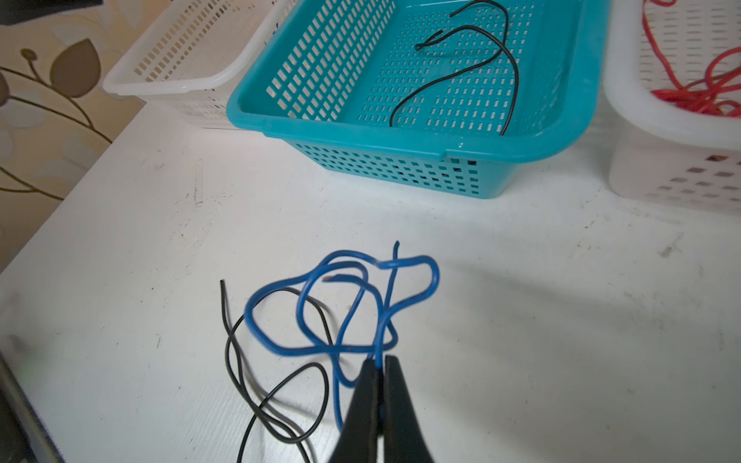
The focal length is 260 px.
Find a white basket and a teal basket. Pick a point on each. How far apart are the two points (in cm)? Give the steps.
White basket: at (677, 151), depth ≈ 13.1 cm
Teal basket: at (338, 66), depth ≈ 30.7 cm
Offset in the image plane ≈ 24.4 cm
Depth offset = 30.7 - 13.1 = 17.6 cm
Total distance = √(offset in the image plane² + depth offset²) = √(24.4² + 17.6²) = 30.1 cm
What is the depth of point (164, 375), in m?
0.254
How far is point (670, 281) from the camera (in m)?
0.170
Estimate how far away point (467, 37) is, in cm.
32.2
